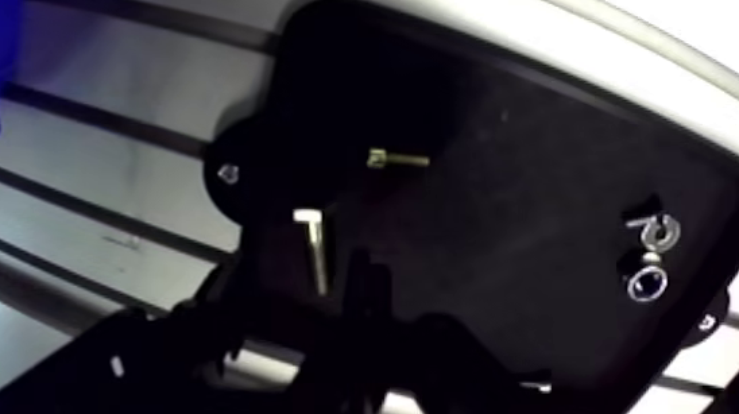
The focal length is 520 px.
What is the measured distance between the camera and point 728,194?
0.178 meters

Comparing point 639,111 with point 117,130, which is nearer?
point 639,111

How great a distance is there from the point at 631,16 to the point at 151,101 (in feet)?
0.614

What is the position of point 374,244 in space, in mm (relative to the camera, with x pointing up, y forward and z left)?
(-15, 208, -2)

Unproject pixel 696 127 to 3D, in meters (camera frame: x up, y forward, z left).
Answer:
(0.032, 0.170, -0.126)

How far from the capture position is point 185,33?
0.180 metres

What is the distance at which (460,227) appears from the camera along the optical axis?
0.200 meters

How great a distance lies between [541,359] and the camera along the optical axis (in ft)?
0.751

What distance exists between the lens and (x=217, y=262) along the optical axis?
0.230 meters

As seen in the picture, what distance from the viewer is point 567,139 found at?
17.8 centimetres

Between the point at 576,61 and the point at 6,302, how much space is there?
12.71 inches

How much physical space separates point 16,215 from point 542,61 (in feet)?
0.871

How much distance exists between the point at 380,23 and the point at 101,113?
13.0 centimetres

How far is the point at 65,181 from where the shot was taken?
0.218 metres

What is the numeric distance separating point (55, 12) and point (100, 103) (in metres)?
0.046

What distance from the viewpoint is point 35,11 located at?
179 mm

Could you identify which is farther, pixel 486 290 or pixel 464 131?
pixel 486 290

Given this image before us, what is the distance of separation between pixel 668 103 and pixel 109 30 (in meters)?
0.219

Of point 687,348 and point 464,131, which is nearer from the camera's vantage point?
point 464,131

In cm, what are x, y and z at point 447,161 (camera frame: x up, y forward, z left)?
(1.7, 18.7, -2.8)

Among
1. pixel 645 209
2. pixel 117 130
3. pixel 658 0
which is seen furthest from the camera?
pixel 117 130

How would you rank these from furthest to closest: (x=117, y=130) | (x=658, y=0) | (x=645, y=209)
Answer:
(x=117, y=130) > (x=645, y=209) > (x=658, y=0)

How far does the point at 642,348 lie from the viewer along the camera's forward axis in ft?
0.716
